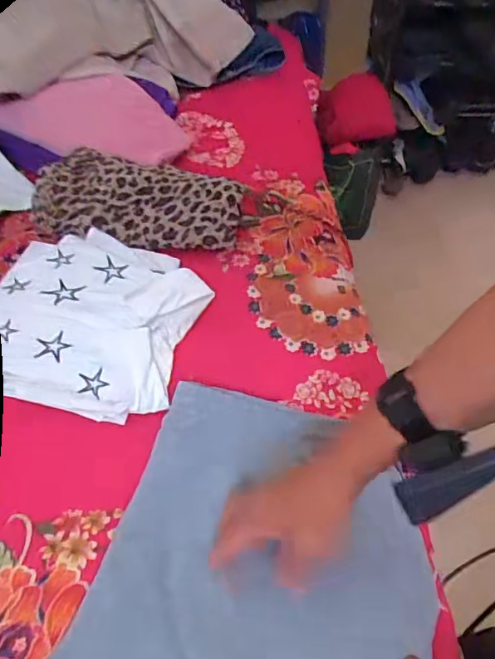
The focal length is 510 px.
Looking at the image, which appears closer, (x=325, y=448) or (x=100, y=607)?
(x=100, y=607)

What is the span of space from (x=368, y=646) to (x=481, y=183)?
69.29 inches

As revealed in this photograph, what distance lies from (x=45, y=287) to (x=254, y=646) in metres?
0.428

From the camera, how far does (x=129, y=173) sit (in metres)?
0.685

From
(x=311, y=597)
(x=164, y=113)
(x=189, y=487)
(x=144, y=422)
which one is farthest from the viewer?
(x=164, y=113)

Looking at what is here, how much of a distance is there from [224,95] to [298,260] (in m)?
0.490

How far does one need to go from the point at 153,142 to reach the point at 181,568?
2.215 feet

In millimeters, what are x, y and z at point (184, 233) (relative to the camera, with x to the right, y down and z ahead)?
(-83, -127, 669)

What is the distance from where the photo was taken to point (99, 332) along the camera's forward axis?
1.820 ft

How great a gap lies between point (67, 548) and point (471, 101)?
5.772ft

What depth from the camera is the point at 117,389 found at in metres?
0.525

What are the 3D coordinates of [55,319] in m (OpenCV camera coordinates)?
(-0.212, -0.011, 0.559)

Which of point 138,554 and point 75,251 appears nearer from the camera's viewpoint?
point 138,554

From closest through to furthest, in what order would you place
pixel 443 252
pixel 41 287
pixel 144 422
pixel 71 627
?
pixel 71 627, pixel 144 422, pixel 41 287, pixel 443 252

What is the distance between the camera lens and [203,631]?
1.366 ft

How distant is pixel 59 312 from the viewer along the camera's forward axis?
1.855ft

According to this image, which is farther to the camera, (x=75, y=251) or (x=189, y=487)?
(x=75, y=251)

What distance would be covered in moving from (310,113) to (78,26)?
0.510m

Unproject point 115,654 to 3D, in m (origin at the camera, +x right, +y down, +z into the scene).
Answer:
(-0.102, 0.253, 0.394)

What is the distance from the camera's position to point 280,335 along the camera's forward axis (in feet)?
2.043

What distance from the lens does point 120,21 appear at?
0.928m

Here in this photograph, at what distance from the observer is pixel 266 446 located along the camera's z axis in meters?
0.507

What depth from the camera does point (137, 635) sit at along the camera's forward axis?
40.5 cm
